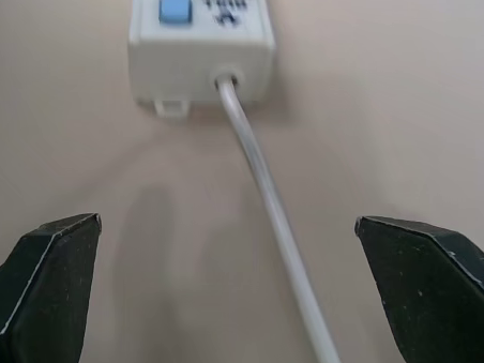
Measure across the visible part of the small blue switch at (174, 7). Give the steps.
Real size ≈ 1.2 cm
Endpoints: (160, 7), (191, 7)
Apparent size = 191 − 160 = 31 px
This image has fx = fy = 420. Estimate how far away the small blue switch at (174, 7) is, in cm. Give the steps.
Distance = focal length × real size / apparent size = 420 × 1.2 / 31 = 16.3 cm
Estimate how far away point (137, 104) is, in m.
0.192
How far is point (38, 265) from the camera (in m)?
0.067
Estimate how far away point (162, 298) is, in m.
0.142
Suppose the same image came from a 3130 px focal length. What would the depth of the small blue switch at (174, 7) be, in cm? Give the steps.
Distance = focal length × real size / apparent size = 3130 × 1.2 / 31 = 121.2 cm
